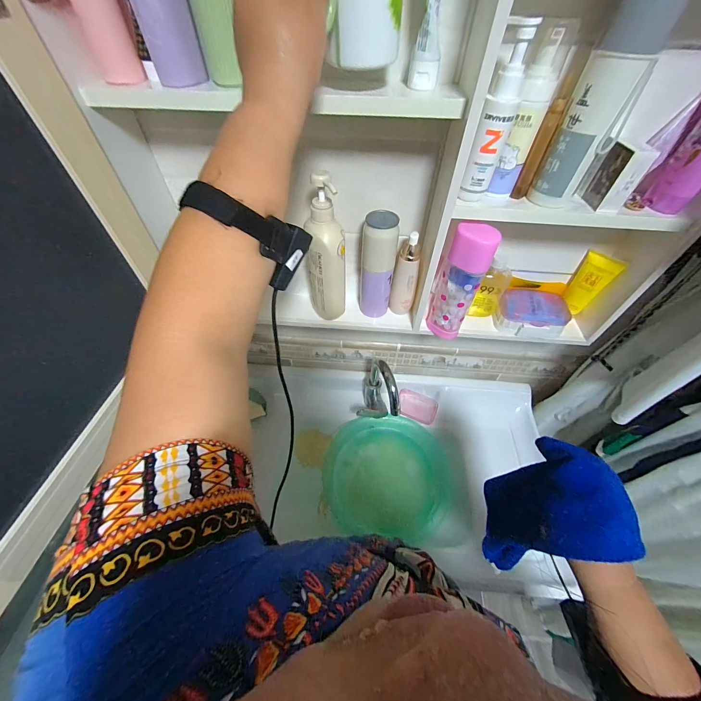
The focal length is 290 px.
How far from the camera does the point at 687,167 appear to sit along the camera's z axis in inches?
14.49

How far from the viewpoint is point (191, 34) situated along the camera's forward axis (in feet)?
1.091

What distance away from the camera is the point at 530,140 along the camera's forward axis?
366 mm

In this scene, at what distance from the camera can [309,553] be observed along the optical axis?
0.259 metres

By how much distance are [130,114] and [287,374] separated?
2.042 ft

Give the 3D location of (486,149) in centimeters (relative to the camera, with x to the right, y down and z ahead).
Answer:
(16.3, -24.1, 35.3)

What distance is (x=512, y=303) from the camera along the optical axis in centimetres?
56.8

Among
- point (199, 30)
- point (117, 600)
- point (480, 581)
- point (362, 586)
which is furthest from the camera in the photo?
point (480, 581)

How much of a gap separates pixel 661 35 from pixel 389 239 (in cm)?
32.5

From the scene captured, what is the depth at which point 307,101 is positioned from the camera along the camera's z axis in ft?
0.824

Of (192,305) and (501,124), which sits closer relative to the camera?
(192,305)

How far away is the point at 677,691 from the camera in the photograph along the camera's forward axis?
10.03 inches

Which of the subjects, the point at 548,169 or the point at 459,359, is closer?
the point at 548,169

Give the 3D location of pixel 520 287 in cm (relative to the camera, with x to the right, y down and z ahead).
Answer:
(35.3, -13.0, 61.0)

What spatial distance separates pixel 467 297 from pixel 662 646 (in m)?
0.428

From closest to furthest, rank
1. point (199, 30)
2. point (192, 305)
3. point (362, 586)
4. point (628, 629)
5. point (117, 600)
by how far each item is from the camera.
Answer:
point (117, 600)
point (192, 305)
point (362, 586)
point (628, 629)
point (199, 30)

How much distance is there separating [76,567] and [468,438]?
81.2cm

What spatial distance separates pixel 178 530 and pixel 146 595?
29mm

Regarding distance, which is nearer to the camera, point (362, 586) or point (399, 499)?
point (362, 586)

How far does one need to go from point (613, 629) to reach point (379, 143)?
0.628 meters

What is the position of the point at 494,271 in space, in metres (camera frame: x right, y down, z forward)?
(0.259, -0.142, 0.531)

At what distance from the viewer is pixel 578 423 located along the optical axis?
2.709ft

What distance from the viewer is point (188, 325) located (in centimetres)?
22.2
